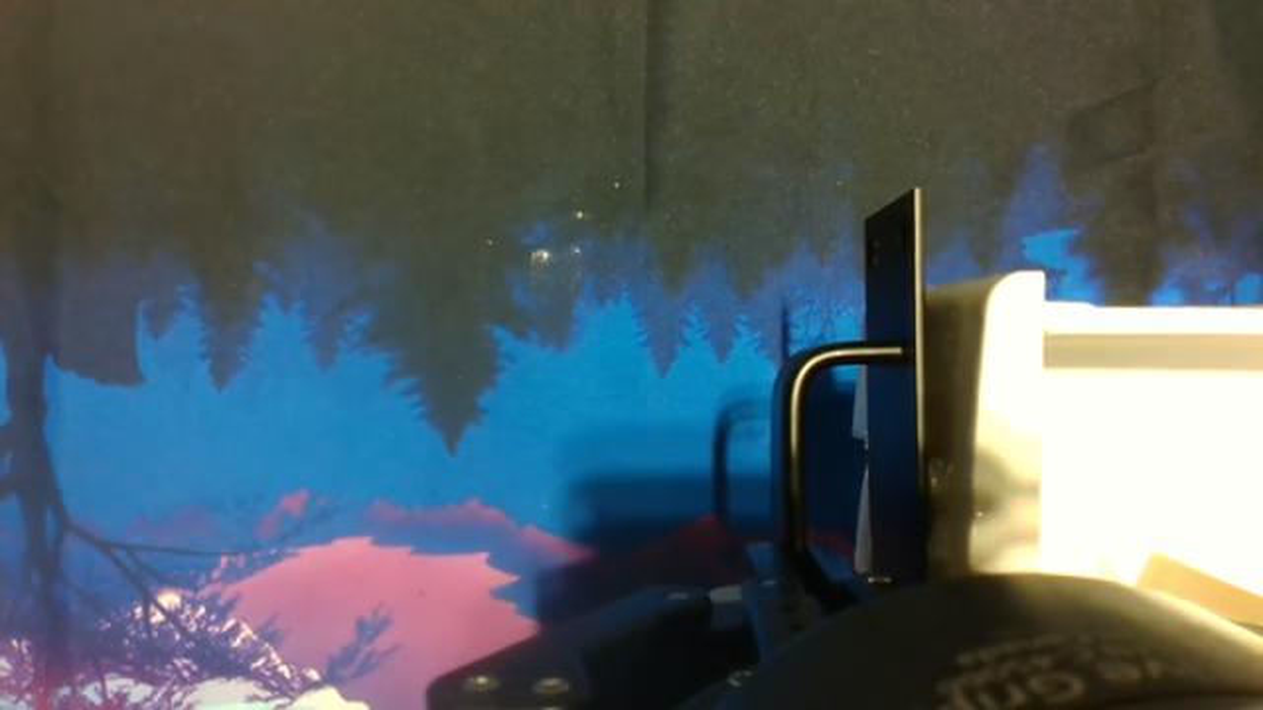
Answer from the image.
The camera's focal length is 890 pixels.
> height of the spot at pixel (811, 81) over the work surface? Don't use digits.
Zero centimetres.
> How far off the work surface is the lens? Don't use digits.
Thirty-six centimetres.
